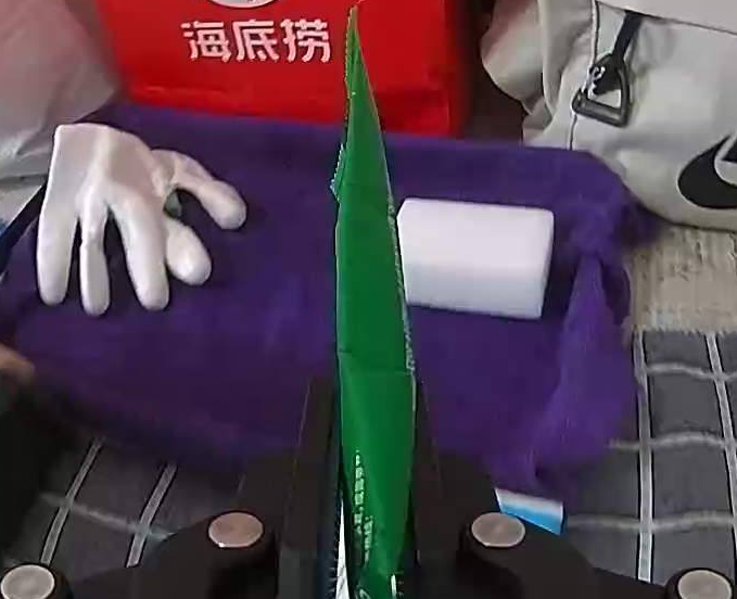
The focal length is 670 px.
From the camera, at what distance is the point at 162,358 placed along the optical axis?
329 millimetres

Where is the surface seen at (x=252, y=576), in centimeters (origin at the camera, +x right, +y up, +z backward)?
(-1.4, -3.3, -7.4)

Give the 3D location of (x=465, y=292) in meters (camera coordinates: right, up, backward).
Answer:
(0.047, 0.003, -0.322)

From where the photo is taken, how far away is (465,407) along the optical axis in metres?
0.299

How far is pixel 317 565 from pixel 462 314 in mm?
265

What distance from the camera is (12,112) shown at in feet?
1.302

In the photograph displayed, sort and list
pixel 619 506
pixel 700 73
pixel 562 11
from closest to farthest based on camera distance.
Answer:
pixel 619 506
pixel 700 73
pixel 562 11

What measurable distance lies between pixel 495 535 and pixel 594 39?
320mm

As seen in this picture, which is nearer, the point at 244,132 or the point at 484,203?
the point at 484,203

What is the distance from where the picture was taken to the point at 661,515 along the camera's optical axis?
254mm

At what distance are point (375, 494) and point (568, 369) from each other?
0.222 m

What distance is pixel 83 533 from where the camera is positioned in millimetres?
274

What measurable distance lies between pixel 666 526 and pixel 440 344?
0.455ft

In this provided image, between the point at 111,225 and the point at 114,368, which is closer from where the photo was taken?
the point at 114,368

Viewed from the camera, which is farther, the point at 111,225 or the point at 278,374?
the point at 111,225

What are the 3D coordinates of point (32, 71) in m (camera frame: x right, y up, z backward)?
(-0.229, 0.150, -0.392)

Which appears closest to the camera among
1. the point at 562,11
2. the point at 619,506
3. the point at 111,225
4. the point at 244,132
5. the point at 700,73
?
the point at 619,506

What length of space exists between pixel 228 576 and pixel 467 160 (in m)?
0.328

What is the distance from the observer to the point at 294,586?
71mm

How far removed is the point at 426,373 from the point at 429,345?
16mm

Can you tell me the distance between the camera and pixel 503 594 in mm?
70

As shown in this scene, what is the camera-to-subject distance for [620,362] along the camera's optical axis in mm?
273

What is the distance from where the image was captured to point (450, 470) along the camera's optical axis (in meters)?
0.092
